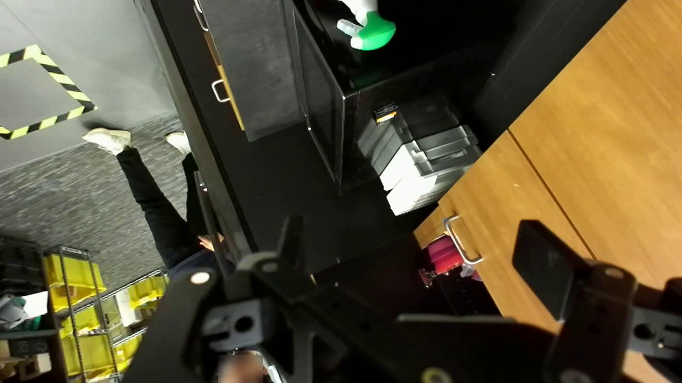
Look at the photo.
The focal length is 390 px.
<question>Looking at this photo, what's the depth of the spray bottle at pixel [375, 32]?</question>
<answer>0.642 m</answer>
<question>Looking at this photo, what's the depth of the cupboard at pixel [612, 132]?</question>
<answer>0.397 m</answer>
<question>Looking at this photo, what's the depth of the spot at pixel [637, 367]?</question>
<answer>0.486 m</answer>
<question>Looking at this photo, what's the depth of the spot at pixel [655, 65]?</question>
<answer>0.335 m</answer>
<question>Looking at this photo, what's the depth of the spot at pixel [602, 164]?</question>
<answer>0.422 m</answer>
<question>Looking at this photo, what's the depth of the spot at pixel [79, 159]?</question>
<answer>2.430 m</answer>
